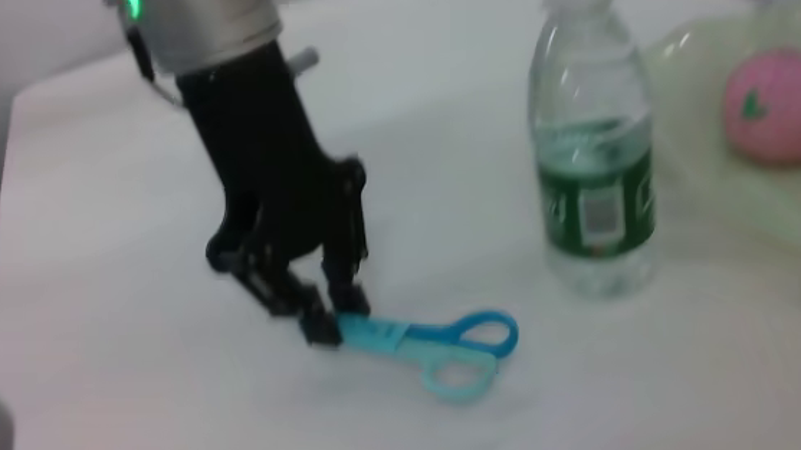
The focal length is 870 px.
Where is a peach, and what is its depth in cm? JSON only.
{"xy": [781, 105], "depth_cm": 49.7}
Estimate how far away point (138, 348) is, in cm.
50.1
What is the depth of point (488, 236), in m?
0.528
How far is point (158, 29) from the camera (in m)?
0.348
